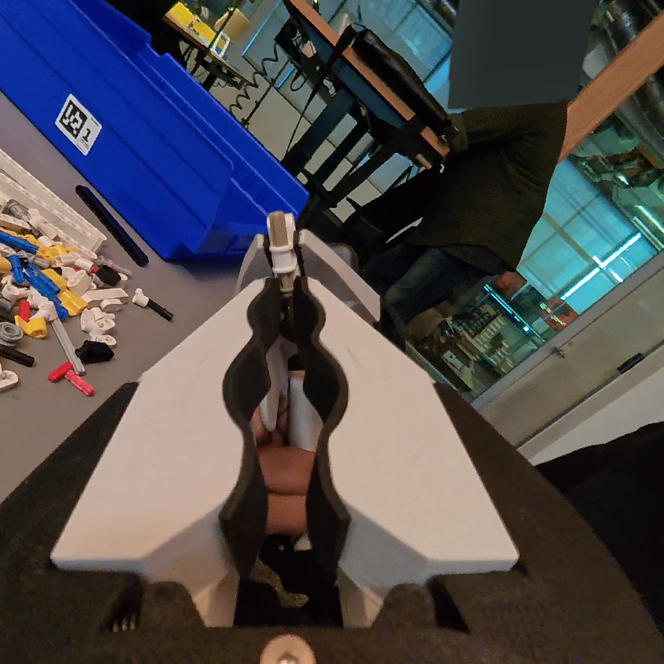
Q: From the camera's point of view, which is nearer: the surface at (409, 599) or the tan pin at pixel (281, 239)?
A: That would be the surface at (409, 599).
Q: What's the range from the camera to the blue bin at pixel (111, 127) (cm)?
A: The depth is 37.3 centimeters.
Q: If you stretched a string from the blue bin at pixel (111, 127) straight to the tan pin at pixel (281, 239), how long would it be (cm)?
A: Roughly 31.6 centimeters.
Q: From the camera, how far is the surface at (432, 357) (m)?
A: Roughly 4.681 meters.
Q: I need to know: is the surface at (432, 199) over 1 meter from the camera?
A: yep
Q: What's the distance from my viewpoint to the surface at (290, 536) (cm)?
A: Maybe 20.5 centimeters.
